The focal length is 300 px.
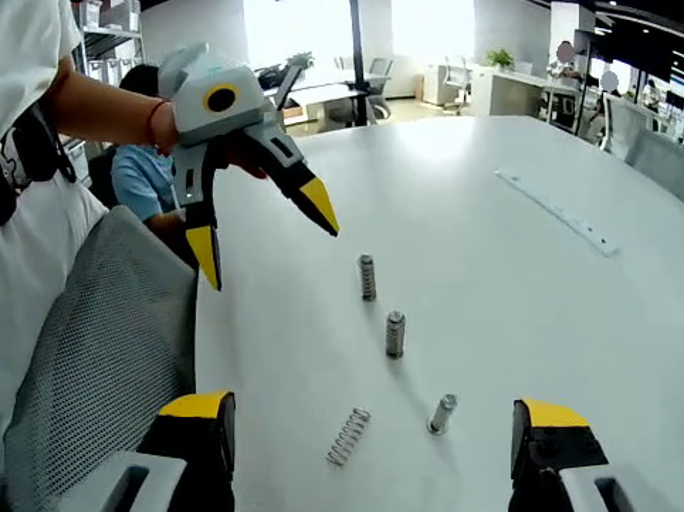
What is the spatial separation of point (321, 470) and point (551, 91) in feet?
13.65

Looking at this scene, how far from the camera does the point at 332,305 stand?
32.6cm

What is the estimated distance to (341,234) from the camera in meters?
0.43

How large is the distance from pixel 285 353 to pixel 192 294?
0.18 meters

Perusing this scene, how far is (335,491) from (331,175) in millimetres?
530

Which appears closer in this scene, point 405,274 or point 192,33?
point 405,274

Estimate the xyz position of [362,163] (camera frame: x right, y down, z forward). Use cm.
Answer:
(4.2, -19.6, 61.9)

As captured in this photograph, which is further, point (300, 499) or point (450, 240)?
point (450, 240)

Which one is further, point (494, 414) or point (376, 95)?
point (376, 95)

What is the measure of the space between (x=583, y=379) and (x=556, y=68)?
4628mm

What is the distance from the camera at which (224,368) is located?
0.895ft

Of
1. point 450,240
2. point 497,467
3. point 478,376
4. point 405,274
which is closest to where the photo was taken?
point 497,467

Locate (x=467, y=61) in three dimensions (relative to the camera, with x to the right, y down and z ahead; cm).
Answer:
(203.5, -328.7, 395.5)

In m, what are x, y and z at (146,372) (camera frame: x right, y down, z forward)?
(-0.199, 0.115, 0.241)

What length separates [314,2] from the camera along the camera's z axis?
307.6 centimetres

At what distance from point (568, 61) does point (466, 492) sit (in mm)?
4620

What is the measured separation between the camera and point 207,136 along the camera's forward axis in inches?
8.85

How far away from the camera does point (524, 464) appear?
83mm

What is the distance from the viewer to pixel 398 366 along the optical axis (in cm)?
25.9

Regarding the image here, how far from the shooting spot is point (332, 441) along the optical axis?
0.21 m

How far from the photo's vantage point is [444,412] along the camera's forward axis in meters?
0.18

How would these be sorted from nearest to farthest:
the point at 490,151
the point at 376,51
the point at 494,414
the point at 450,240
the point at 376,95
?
the point at 494,414 → the point at 450,240 → the point at 490,151 → the point at 376,95 → the point at 376,51

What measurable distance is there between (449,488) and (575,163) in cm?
80.5
